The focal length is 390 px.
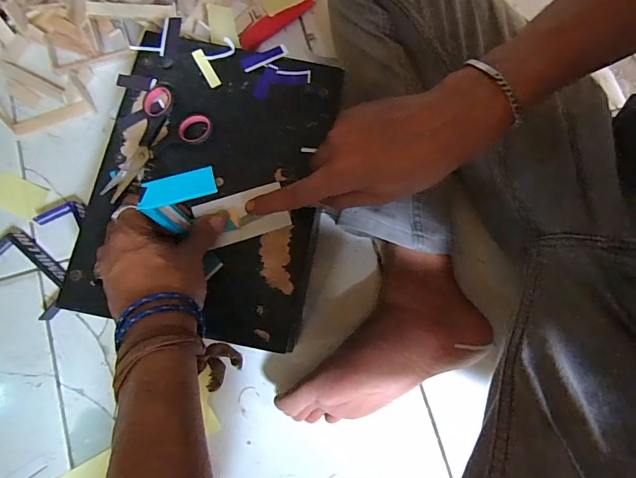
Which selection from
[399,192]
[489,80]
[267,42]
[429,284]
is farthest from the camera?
[267,42]

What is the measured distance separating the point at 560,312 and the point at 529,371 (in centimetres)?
7.2

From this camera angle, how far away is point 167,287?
259 millimetres

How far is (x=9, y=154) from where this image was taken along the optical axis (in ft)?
1.626

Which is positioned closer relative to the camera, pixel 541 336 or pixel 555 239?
pixel 541 336

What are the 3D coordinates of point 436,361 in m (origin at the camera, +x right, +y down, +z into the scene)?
(0.121, 0.125, 0.404)

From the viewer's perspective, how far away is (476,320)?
0.407 meters

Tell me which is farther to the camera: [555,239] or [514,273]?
[514,273]

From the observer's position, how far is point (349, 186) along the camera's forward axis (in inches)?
11.65

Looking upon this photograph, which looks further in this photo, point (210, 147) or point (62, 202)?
point (62, 202)

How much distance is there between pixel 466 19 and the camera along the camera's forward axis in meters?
0.411

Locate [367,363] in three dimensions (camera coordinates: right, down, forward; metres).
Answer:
(0.051, 0.128, 0.406)

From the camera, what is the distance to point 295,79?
0.383 meters

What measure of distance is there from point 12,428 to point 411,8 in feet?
2.086

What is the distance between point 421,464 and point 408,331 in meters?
0.161

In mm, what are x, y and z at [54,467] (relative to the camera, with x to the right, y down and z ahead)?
(-290, 252, 434)

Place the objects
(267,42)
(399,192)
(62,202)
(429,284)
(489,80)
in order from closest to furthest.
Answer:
(489,80) → (399,192) → (429,284) → (62,202) → (267,42)

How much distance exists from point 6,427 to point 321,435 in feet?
1.159

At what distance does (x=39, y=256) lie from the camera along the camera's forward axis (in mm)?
461

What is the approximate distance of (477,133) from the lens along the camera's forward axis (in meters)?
0.276

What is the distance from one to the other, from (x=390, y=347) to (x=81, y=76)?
514 mm

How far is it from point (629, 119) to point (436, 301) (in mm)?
241

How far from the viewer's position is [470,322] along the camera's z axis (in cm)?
40.5
